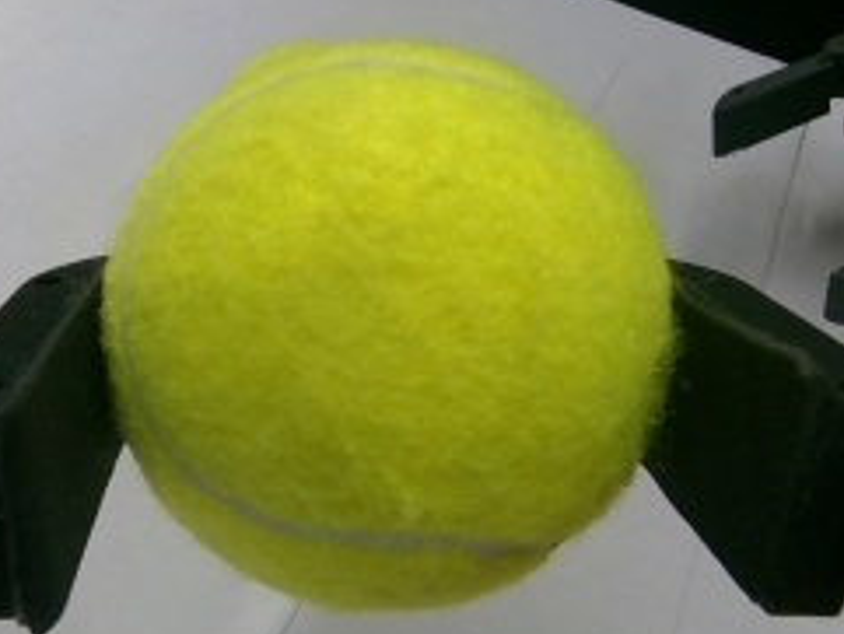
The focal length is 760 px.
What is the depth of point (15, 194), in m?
0.271
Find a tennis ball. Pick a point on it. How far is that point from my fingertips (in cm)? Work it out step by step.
Where the fingertips would meet: at (359, 342), depth: about 10.8 cm
Tennis ball: at (390, 278), depth: about 7.4 cm
Forward = object depth - fingertip depth = 7.4 - 10.8 = -3.4 cm
Right of the fingertips: about 0.2 cm
Down from the fingertips: about -0.5 cm
Straight-line distance = sqrt(forward^2 + right^2 + down^2) = sqrt((-3.4)^2 + 0.2^2 + (-0.5)^2) = 3.4 cm
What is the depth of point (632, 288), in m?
0.081
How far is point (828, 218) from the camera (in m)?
0.334
